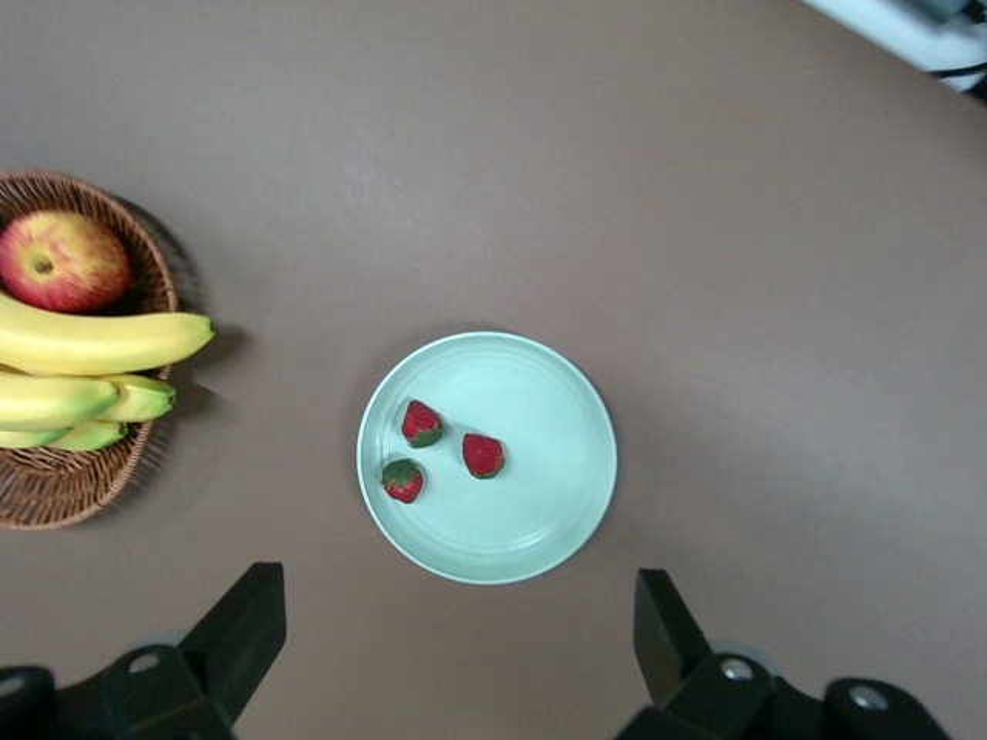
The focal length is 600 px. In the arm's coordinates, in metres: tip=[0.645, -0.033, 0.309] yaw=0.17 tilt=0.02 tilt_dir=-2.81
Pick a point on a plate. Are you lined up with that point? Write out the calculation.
Plate: pixel (526, 534)
Going straight down, the gripper lands at: (493, 419)
Error right in the image ≈ 0.025 m
Error up in the image ≈ -0.093 m
Image right, in the arm's axes = (cos(yaw), sin(yaw)) = (cos(0.17), sin(0.17)) = (0.986, 0.169)
Image up, in the arm's axes = (-sin(yaw), cos(yaw)) = (-0.169, 0.986)
Move = error right · image right + error up · image up = 0.025 · (0.986, 0.169) + (-0.093) · (-0.169, 0.986) = (0.040, -0.087) m
Goal = tip + move = (0.645, -0.033) + (0.040, -0.087) = (0.685, -0.120) m
Length of the move = √(0.040² + (-0.087)²) = 0.096 m
Lined up (within 0.02 m)? 0.096 ≥ 0.02, so no
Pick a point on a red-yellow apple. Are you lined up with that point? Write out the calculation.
Red-yellow apple: pixel (62, 261)
Going straight down, the gripper lands at: (493, 419)
Error right in the image ≈ -0.287 m
Error up in the image ≈ 0.124 m
Image right, in the arm's axes = (cos(yaw), sin(yaw)) = (cos(0.17), sin(0.17)) = (0.986, 0.169)
Image up, in the arm's axes = (-sin(yaw), cos(yaw)) = (-0.169, 0.986)
Move = error right · image right + error up · image up = -0.287 · (0.986, 0.169) + 0.124 · (-0.169, 0.986) = (-0.304, 0.074) m
Goal = tip + move = (0.645, -0.033) + (-0.304, 0.074) = (0.341, 0.041) m
Length of the move = √((-0.304)² + 0.074²) = 0.313 m
Lined up (within 0.02 m)? 0.313 ≥ 0.02, so no
